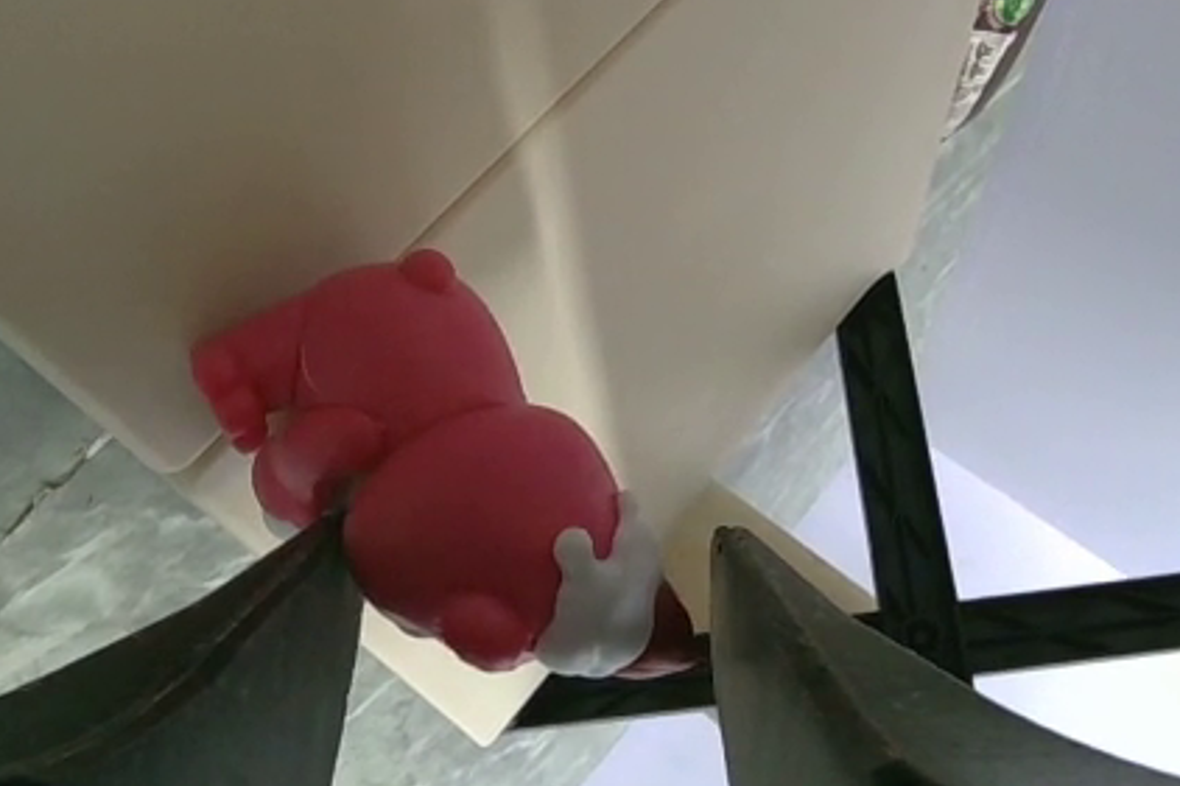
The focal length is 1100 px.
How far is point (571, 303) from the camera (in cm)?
22.2
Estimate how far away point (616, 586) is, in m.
0.14
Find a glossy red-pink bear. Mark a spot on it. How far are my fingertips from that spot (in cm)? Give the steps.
Where the fingertips would meet: pixel (531, 540), depth ≈ 14.9 cm
Glossy red-pink bear: pixel (370, 390), depth ≈ 14.1 cm
Forward = object depth − fingertip depth = 14.1 − 14.9 = -0.8 cm
Right of the fingertips ≈ -2.0 cm
Down from the fingertips ≈ -2.0 cm
Total distance = √(forward² + right² + down²) = √((-0.8)² + (-2.0)² + (-2.0)²) = 2.9 cm
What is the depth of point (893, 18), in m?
0.27
